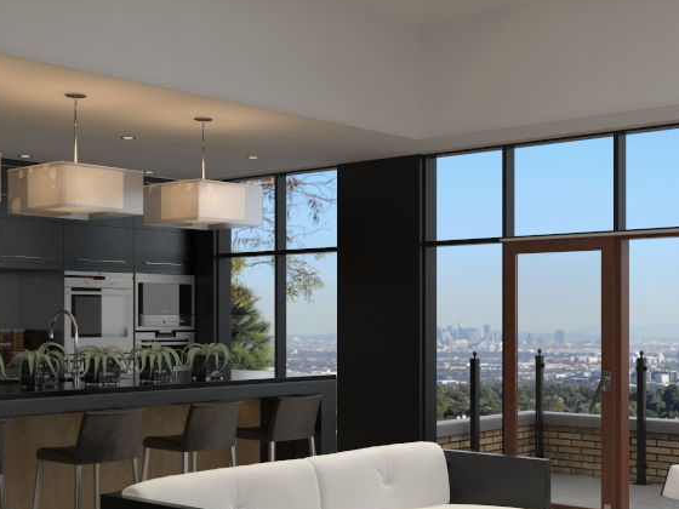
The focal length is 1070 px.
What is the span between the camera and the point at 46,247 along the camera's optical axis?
29.8 ft

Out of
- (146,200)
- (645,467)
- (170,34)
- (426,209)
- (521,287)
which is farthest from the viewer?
(645,467)

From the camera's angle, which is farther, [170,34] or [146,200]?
[146,200]

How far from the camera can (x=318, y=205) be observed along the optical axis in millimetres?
9325

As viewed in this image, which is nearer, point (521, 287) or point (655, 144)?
point (655, 144)

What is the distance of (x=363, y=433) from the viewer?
28.6 feet

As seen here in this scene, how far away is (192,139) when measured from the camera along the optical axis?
7.90 m

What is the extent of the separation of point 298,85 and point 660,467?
4645 mm

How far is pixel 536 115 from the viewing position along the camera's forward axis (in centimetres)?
714

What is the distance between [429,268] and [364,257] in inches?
24.4

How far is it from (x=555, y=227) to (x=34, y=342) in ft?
15.3

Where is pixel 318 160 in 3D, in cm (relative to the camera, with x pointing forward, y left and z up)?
(886, 17, 77)

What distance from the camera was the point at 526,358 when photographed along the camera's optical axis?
25.3 feet

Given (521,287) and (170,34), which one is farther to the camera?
(521,287)

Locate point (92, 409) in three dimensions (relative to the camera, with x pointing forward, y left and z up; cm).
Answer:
(566, 130, -82)

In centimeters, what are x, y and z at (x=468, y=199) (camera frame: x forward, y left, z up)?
(824, -100, 42)

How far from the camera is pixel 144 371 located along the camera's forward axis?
6.32m

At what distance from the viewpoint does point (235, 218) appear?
270 inches

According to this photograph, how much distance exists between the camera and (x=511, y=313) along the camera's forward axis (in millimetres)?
7813

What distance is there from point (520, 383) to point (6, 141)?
13.6 feet

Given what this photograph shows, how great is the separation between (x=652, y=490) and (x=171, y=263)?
4.75 meters

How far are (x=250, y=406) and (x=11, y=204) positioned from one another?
81.8 inches

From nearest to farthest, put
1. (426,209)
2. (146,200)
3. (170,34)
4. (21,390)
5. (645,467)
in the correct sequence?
(21,390), (170,34), (146,200), (426,209), (645,467)
